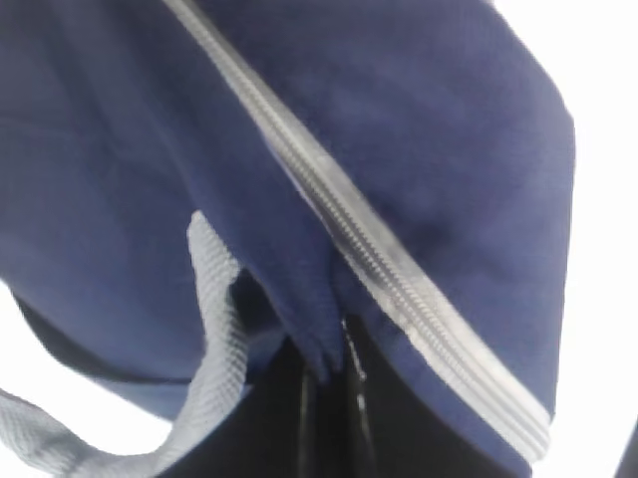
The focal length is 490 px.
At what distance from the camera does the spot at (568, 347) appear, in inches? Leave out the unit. 12.2
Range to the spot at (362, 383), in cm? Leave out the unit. 8.6
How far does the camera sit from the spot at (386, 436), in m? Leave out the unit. 0.070
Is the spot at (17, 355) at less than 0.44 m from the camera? yes
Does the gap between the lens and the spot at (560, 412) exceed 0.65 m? no
